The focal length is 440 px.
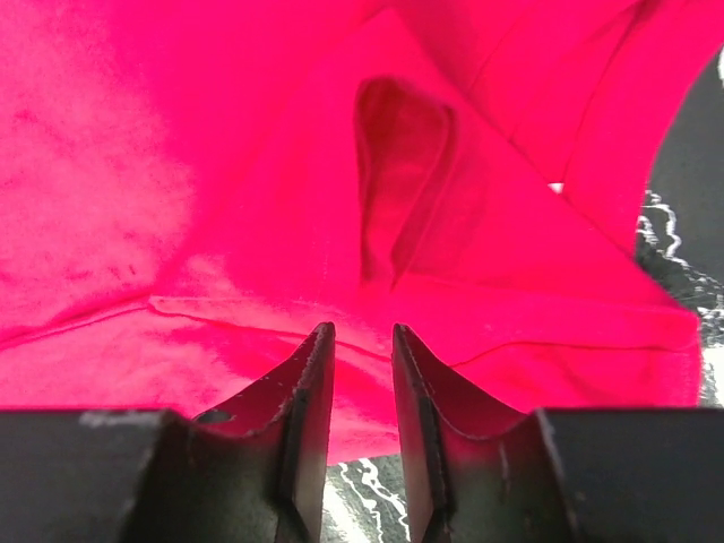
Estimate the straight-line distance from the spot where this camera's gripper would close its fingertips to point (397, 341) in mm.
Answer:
23

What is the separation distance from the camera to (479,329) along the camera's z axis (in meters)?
0.169

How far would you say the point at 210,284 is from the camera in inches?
6.79

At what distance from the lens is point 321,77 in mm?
147

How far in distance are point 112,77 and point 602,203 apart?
0.187m

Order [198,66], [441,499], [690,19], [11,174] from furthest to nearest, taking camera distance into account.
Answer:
[11,174] → [198,66] → [690,19] → [441,499]

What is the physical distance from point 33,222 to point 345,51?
0.158 m

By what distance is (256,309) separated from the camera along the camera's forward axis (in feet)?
0.562

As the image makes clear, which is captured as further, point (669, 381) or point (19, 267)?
point (19, 267)

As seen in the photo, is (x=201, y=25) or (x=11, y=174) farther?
(x=11, y=174)

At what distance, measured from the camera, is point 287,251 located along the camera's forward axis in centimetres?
16.8

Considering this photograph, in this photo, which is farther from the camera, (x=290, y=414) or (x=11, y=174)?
(x=11, y=174)

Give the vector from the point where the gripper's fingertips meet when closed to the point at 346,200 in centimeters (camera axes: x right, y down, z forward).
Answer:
(-0.5, -4.6, 0.8)

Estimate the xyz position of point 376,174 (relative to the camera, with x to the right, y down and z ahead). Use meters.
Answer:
(0.003, -0.037, 0.161)

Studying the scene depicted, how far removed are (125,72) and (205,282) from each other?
0.083m

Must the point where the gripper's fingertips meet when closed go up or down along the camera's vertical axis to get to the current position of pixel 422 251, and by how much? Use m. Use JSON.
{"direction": "up", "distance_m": 0.028}

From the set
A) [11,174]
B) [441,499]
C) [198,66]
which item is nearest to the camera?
[441,499]

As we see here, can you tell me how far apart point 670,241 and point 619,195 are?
0.093 ft

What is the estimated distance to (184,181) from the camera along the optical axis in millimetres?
177

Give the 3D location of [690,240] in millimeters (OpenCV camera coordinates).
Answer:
(121, -13, 163)

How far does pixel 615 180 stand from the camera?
0.514 ft

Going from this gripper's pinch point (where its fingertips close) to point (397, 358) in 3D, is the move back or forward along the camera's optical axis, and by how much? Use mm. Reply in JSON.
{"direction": "back", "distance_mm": 21}

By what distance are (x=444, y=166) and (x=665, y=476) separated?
0.439 feet

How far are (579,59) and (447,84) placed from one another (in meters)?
0.044

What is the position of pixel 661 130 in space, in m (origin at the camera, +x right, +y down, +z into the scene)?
(0.100, -0.050, 0.149)

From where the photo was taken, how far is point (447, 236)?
0.160m

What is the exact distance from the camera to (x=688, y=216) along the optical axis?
0.524 ft
